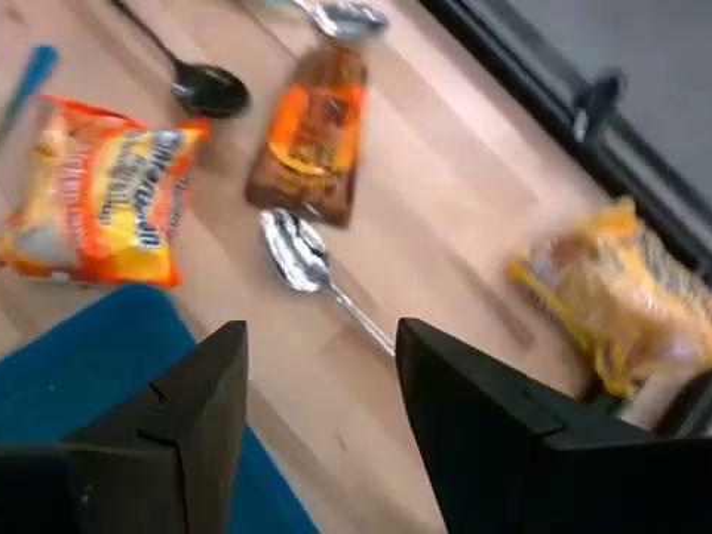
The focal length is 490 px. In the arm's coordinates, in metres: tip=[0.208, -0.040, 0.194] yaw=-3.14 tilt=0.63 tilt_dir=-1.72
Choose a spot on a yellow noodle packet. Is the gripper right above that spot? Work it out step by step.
Yellow noodle packet: at (640, 312)
Spot straight below the gripper: (266, 379)
Offset right in the image ≈ 0.233 m
Offset up in the image ≈ 0.042 m
Image right, in the arm's axes = (cos(yaw), sin(yaw)) = (cos(-3.14), sin(-3.14)) = (-1.000, -0.002)
Image up, in the arm's axes = (-sin(yaw), cos(yaw)) = (0.002, -1.000)
Move = offset right · image right + offset up · image up = 0.233 · (-1.000, -0.002) + 0.042 · (0.002, -1.000) = (-0.233, -0.042) m
Target = tip + move = (0.208, -0.040) + (-0.233, -0.042) = (-0.025, -0.082) m
Length of the move = √((-0.233)² + (-0.042)²) = 0.237 m
Lined up (within 0.02 m)? 0.237 ≥ 0.02, so no
